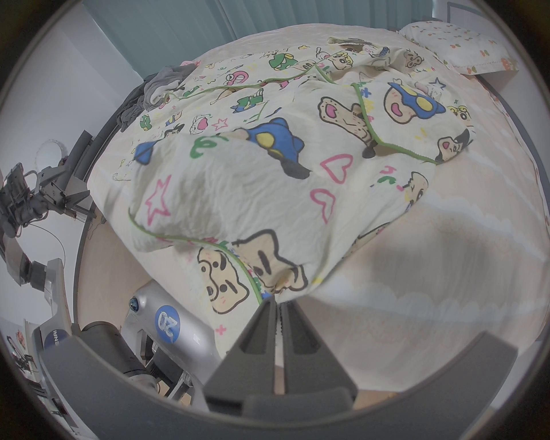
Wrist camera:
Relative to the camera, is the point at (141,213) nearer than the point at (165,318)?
yep
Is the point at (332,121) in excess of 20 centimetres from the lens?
nope
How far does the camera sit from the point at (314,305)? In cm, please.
The camera is 7.7 centimetres from the point at (314,305).
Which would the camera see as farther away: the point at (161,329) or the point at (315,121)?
Farther: the point at (161,329)
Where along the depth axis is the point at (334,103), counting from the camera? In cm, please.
It's 8.5 centimetres away.
